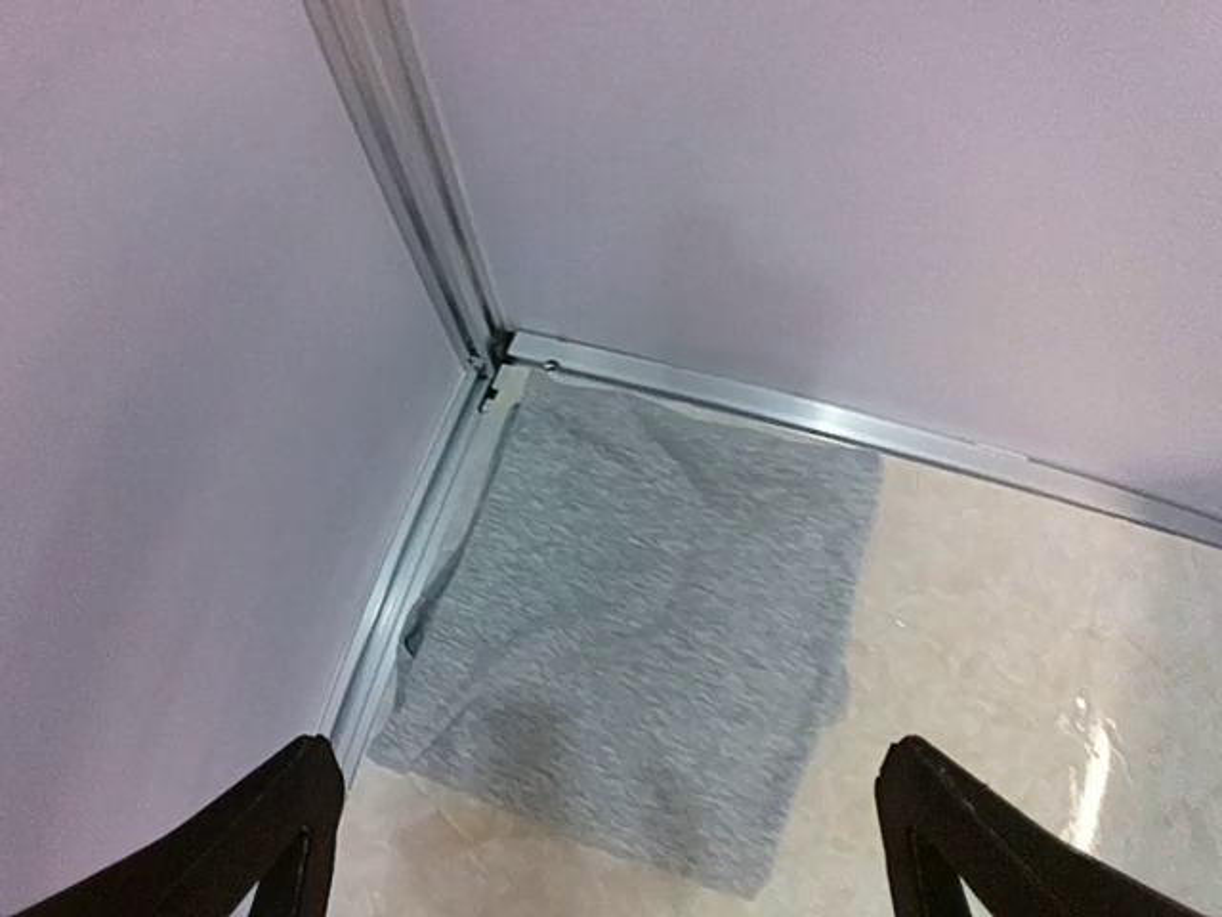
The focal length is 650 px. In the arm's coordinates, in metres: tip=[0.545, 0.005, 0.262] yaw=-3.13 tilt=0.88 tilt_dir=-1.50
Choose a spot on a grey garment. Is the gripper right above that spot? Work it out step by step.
Grey garment: at (621, 677)
Spot straight below the gripper: (637, 752)
Offset right in the image: about -0.009 m
Offset up in the image: about 0.040 m
Image right, in the arm's axes = (cos(yaw), sin(yaw)) = (cos(-3.13), sin(-3.13)) = (-1.000, -0.012)
Image up, in the arm's axes = (-sin(yaw), cos(yaw)) = (0.012, -1.000)
Move = offset right * image right + offset up * image up = -0.009 * (-1.000, -0.012) + 0.040 * (0.012, -1.000) = (0.009, -0.040) m
Goal = tip + move = (0.545, 0.005) + (0.009, -0.040) = (0.554, -0.035) m
Distance to move = sqrt(0.009^2 + (-0.040)^2) = 0.041 m
Lined up (within 0.02 m)? 0.041 >= 0.02, so no
